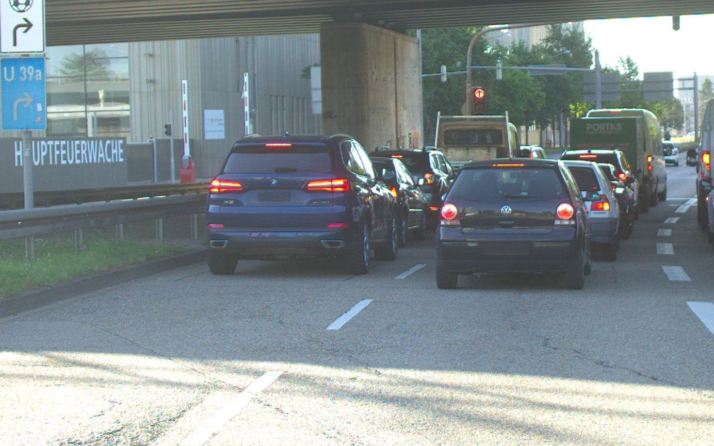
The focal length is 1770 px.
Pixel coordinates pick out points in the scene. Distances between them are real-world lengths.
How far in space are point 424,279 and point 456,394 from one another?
30.6 feet

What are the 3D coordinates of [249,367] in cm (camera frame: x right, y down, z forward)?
(-74, 99, 1226)

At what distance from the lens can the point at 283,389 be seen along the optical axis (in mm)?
11151

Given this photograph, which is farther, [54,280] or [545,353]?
[54,280]

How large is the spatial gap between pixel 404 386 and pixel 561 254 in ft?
25.4

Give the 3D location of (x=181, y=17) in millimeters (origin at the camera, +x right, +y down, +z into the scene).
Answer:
(-4726, -5483, 47650)

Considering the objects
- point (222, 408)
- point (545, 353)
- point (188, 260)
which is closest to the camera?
point (222, 408)

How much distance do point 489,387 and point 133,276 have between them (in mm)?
10163

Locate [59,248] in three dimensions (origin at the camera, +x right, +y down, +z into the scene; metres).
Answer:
(-3.89, 0.33, 23.21)

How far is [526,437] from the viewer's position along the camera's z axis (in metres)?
9.37

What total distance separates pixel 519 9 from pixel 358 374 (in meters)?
36.2

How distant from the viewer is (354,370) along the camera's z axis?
12.1 m

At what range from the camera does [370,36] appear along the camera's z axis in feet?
148

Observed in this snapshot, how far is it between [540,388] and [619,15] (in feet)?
132

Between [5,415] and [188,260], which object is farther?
[188,260]

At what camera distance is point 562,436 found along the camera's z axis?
9.40m

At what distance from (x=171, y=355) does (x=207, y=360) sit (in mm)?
393

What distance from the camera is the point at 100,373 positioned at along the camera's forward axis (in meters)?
11.9

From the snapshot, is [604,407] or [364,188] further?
[364,188]

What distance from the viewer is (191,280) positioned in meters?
20.3

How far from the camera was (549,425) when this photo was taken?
31.7ft

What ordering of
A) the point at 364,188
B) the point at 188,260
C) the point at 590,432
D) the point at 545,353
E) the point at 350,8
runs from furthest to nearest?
the point at 350,8, the point at 188,260, the point at 364,188, the point at 545,353, the point at 590,432

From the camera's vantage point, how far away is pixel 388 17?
48.6m
